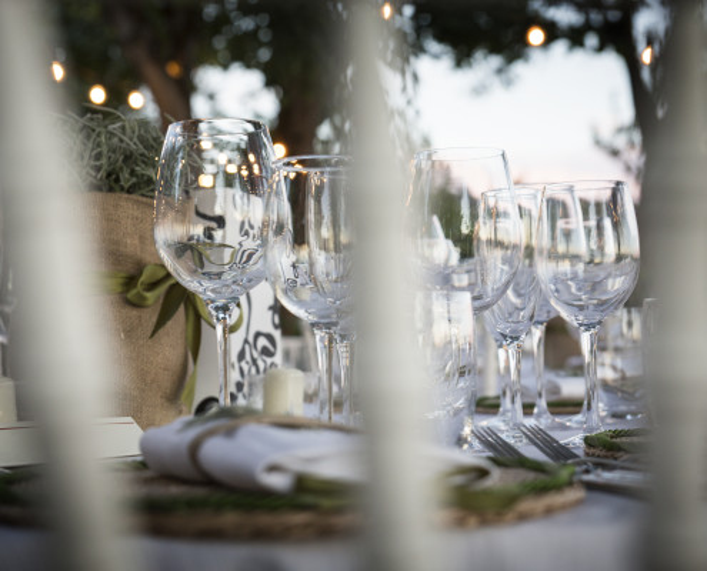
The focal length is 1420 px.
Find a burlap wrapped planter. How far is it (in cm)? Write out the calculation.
Pixel: (134, 324)
Edges: (114, 196), (157, 424)
Size in the image = √((157 − 114)² + (424 − 196)²) = 232 px
Actual size ≈ 23.3 cm
Distance from the camera = focal length × actual size / size in the image = 1420 × 23.3 / 232 = 142.6 cm
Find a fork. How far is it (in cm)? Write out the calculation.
Pixel: (582, 471)
Edges: (473, 431), (649, 488)
Size in the image = √((649 − 473)² + (488 − 431)²) = 185 px
Actual size ≈ 12.3 cm
Distance from the camera = focal length × actual size / size in the image = 1420 × 12.3 / 185 = 94.4 cm
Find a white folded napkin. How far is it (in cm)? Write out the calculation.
Pixel: (269, 454)
Edges: (140, 448), (494, 468)
Size in the image = √((494 − 140)² + (468 − 448)²) = 355 px
Actual size ≈ 21.9 cm
Distance from the camera = focal length × actual size / size in the image = 1420 × 21.9 / 355 = 87.6 cm
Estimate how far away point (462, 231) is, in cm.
124.3
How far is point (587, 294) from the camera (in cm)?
132.0
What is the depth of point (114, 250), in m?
1.420
